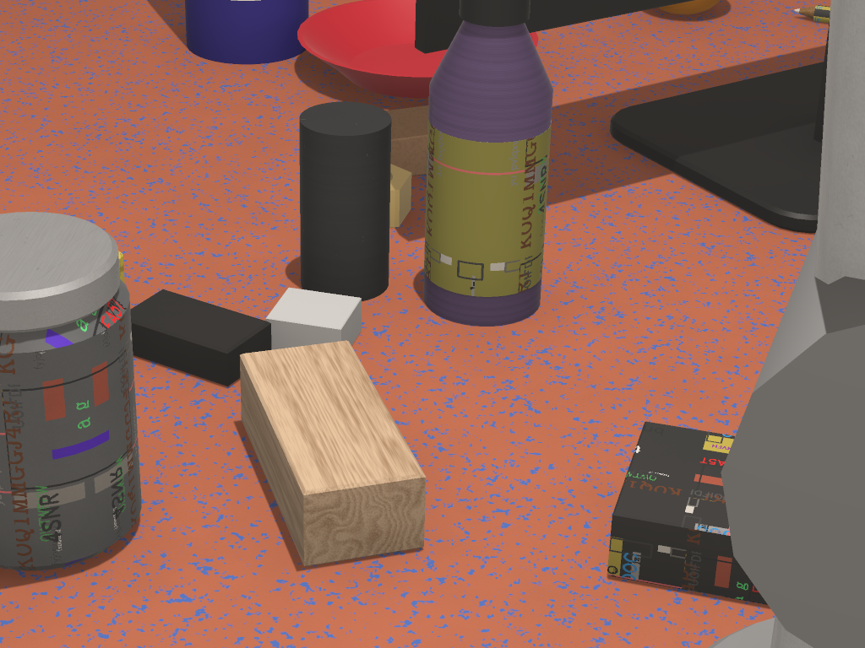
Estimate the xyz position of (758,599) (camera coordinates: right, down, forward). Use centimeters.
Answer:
(11.4, 9.6, 63.9)

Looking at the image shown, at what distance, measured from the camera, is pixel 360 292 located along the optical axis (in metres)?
0.832

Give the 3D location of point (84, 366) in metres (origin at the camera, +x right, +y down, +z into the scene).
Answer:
(-0.116, 0.014, 0.611)

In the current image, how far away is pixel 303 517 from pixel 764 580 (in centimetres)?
23.2

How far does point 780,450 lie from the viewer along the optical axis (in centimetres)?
42.9

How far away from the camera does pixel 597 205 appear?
0.936 meters

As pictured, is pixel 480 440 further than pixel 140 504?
Yes

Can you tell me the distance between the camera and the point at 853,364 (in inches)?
16.24

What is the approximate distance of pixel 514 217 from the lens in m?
0.794

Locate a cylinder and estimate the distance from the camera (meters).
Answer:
(345, 198), 0.808 meters

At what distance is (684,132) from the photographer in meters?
1.001

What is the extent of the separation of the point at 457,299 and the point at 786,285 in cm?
16.3

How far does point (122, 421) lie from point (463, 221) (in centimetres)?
21.4

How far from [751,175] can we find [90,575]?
45.0 centimetres

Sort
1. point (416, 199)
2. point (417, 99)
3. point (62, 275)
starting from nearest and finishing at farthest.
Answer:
point (62, 275)
point (416, 199)
point (417, 99)

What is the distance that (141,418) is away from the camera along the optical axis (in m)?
0.739

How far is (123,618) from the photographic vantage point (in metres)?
0.623
